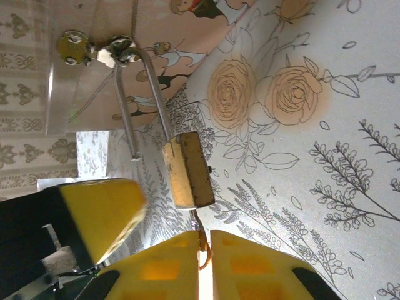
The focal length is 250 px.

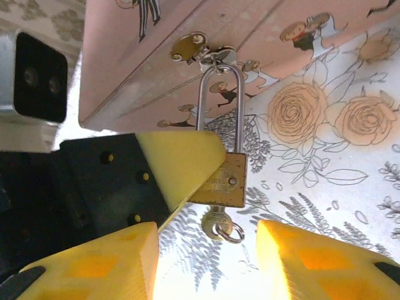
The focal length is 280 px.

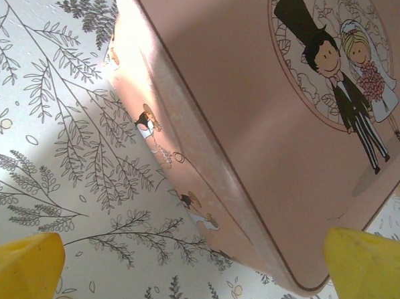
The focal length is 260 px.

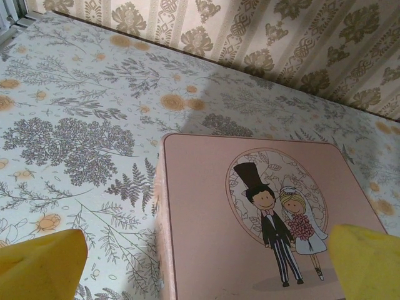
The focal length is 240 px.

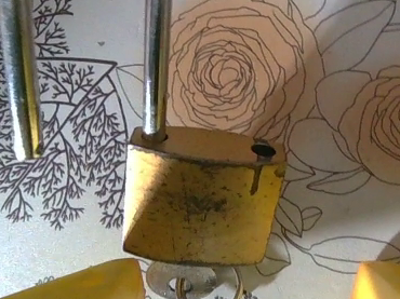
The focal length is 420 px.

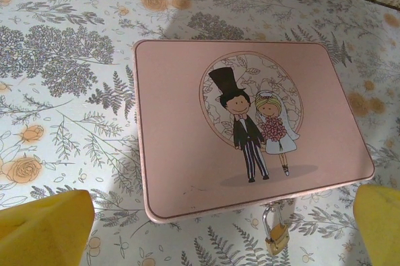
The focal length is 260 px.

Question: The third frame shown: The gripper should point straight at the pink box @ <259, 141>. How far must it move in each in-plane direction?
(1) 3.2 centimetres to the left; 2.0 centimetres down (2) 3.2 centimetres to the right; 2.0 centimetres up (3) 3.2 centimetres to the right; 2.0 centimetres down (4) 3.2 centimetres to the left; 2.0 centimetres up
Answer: 2

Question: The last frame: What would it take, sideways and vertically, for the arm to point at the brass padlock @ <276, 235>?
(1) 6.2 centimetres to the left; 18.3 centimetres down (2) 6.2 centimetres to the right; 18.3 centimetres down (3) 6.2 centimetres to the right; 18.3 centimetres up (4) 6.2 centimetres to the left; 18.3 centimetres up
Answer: 2

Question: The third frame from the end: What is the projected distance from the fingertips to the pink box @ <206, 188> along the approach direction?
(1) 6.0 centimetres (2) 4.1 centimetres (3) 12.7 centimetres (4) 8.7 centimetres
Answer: 3

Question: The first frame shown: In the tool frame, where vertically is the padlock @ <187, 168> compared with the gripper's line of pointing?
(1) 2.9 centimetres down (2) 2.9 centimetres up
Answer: 2

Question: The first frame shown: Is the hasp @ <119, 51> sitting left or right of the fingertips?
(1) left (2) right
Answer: 1

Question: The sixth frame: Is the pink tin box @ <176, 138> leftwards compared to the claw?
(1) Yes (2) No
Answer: 1

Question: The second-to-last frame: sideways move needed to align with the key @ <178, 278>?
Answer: 1.7 centimetres to the left

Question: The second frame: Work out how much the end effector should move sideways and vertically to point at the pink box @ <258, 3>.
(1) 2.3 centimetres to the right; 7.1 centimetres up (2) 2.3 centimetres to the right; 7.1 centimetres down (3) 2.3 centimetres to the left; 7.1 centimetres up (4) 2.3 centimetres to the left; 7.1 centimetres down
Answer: 1

